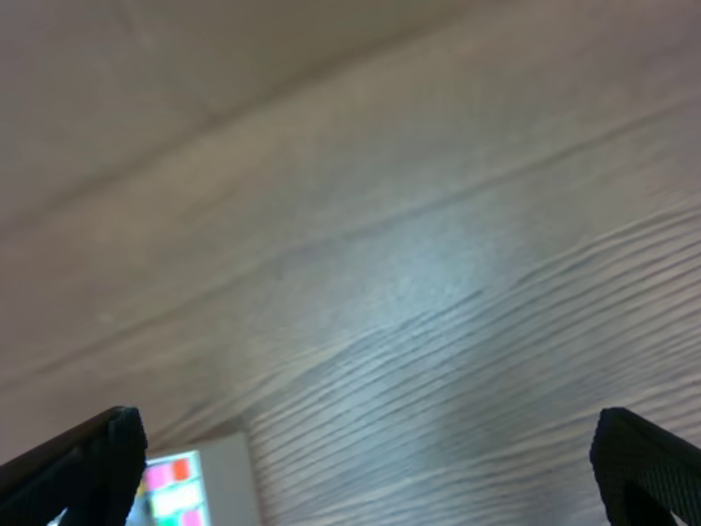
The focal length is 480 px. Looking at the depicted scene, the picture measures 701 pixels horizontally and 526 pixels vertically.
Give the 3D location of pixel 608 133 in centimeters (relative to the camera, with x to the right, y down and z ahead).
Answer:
(22.3, -11.2, 40.2)

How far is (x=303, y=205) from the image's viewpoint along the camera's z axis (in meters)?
0.445

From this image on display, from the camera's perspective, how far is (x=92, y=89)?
1.259 feet

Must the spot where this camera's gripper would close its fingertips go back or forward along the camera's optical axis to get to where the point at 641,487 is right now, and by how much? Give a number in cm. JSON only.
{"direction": "back", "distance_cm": 1.7}

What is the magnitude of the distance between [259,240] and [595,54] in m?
0.349

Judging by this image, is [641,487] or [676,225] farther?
[676,225]

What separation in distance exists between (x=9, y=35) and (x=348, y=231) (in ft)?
0.918

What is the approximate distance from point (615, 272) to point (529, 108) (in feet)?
0.529

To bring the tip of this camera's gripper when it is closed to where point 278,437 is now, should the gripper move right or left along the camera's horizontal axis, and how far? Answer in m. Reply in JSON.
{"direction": "left", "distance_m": 0.064}

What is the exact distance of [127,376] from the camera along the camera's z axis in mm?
447

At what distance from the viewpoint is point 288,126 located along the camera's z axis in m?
0.463

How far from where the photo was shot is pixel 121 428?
91 millimetres

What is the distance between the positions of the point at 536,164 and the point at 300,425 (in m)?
0.306

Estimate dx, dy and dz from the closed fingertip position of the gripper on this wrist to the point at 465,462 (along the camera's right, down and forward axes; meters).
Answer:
(0.090, 0.125, 0.282)

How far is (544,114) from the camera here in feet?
1.364

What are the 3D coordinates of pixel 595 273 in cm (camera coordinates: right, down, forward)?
(20.1, 0.9, 38.3)

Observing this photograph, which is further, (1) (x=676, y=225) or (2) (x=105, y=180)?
(2) (x=105, y=180)

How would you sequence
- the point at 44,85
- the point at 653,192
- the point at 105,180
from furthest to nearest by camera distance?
the point at 105,180 > the point at 653,192 > the point at 44,85

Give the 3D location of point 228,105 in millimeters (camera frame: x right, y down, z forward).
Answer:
(-118, -153, 462)

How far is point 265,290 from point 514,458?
9.98 inches

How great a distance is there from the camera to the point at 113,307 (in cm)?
46.4

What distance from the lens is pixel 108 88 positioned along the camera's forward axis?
0.388 metres

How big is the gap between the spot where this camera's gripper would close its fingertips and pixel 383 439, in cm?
31.8

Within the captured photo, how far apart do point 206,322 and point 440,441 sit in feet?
0.763

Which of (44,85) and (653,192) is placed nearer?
(44,85)

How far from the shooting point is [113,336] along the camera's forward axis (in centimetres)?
45.8

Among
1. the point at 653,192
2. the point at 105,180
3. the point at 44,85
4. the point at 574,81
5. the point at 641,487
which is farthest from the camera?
the point at 105,180
